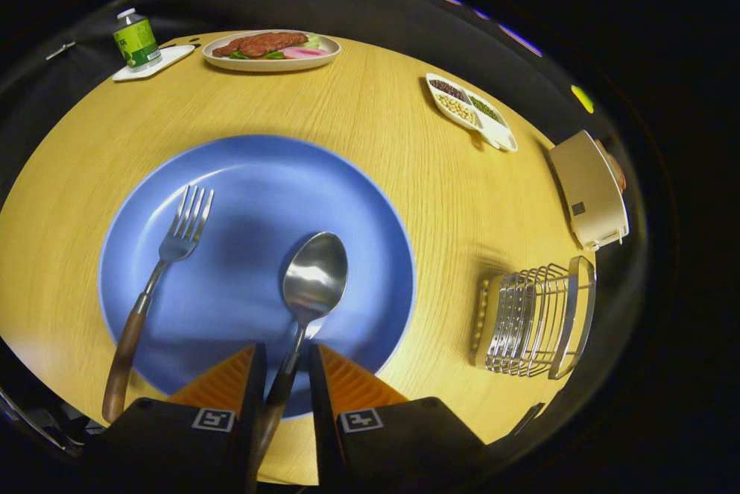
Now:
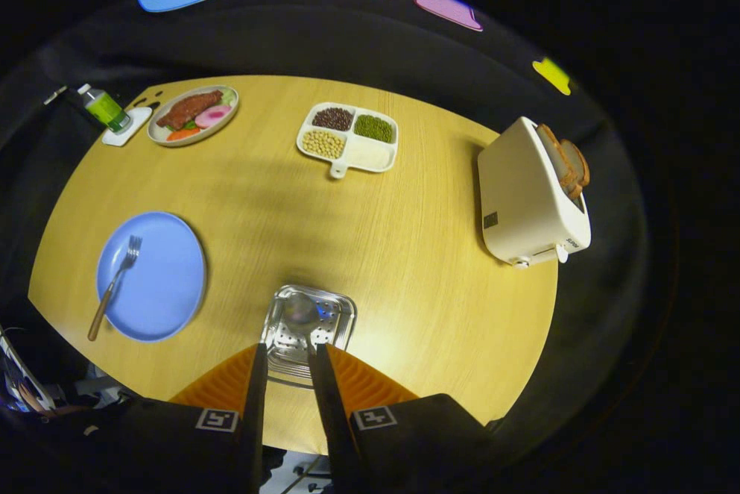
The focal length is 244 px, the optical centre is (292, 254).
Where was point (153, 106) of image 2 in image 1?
[191, 46]
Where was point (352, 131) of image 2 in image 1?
[474, 107]
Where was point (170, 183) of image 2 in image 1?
[259, 112]
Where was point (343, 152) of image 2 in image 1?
[481, 124]
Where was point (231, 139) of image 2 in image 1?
[343, 79]
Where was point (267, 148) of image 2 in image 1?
[398, 98]
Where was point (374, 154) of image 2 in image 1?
[500, 133]
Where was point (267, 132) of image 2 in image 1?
[387, 82]
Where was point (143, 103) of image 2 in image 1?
[172, 46]
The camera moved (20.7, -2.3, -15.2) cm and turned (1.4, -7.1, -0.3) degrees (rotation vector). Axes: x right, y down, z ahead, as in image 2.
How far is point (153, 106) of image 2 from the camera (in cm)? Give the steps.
Same point in image 1: (191, 46)
Lens distortion: too large to triangulate
Depth by eye ≈ 46.0 cm
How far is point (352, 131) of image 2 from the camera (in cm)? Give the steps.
Same point in image 1: (474, 107)
Lens distortion: too large to triangulate
Depth by eye ≈ 34.6 cm
